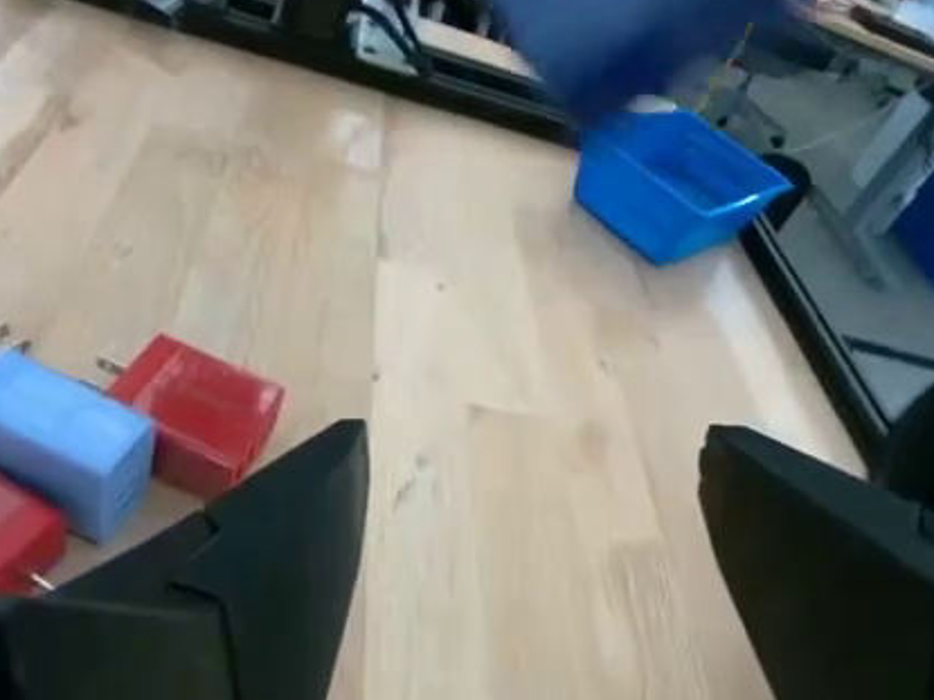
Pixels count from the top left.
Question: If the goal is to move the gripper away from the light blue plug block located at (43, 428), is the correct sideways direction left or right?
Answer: Right

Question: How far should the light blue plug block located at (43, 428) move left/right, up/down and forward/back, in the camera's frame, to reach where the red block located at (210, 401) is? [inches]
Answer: 1.4 inches right / 0.1 inches up / 1.9 inches forward

